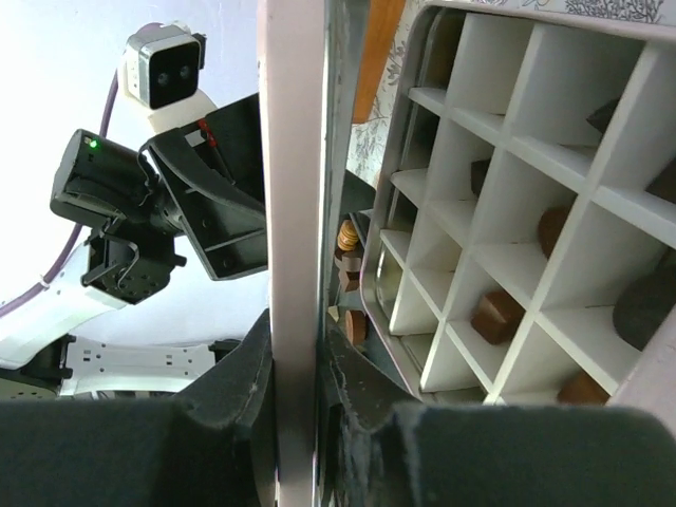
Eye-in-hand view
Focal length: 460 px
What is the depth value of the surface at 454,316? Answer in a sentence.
The surface at 454,316 appears at a camera distance of 8.6 inches.
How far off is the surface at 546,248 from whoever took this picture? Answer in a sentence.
The distance between the lens and the surface at 546,248 is 7.7 inches.
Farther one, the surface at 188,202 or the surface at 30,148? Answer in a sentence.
When the surface at 188,202 and the surface at 30,148 are compared by camera distance, the farther is the surface at 30,148.
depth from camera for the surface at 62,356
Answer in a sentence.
From where the picture was taken, the surface at 62,356 is about 21.2 inches away.
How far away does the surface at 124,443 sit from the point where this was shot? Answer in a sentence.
The estimated depth of the surface at 124,443 from the camera is 1.2 inches.
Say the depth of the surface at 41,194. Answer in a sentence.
The distance between the lens and the surface at 41,194 is 29.3 inches.
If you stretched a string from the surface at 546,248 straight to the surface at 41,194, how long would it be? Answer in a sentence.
The surface at 546,248 and the surface at 41,194 are 32.2 inches apart.
